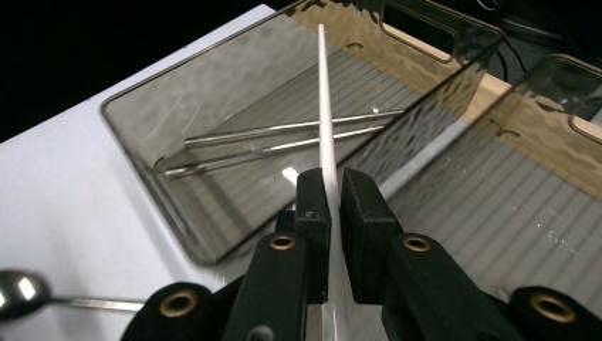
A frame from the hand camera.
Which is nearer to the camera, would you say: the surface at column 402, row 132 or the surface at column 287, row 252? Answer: The surface at column 287, row 252 is nearer.
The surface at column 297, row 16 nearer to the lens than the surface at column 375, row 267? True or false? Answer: false
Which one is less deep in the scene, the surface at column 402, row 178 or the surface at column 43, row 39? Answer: The surface at column 402, row 178 is nearer the lens.
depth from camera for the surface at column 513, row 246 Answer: I'd say 8.3 inches.
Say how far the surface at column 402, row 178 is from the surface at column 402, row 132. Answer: Best guess: 2.2 inches.
